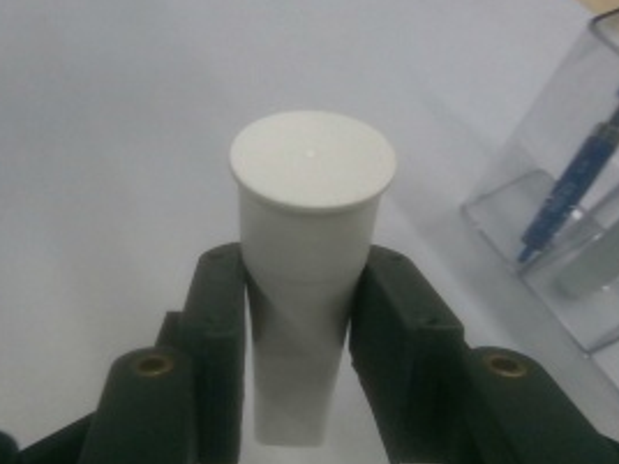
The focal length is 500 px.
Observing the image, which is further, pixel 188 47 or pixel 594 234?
pixel 188 47

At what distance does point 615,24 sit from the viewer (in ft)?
0.577

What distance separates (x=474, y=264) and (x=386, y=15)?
0.582 feet

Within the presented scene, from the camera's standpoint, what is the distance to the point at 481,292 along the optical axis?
0.231m

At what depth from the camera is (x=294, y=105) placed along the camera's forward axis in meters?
0.275

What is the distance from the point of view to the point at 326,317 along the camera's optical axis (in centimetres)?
8.4

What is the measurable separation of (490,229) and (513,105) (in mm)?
96

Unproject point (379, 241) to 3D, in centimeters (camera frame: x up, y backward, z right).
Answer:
(-0.4, -23.6, 3.2)

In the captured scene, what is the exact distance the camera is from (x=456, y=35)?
326mm

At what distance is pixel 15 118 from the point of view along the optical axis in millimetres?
242

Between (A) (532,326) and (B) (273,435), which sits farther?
(A) (532,326)

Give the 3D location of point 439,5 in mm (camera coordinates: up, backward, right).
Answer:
(146, -340, 83)

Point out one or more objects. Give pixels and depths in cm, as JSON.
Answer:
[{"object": "white capped tube", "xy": [310, 204], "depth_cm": 6.6}]

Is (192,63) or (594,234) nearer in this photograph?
(594,234)

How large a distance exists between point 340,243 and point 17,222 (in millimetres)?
194

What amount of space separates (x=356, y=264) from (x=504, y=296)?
17.3 centimetres

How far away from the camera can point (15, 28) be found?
0.903 feet

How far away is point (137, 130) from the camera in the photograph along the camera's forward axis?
0.249m
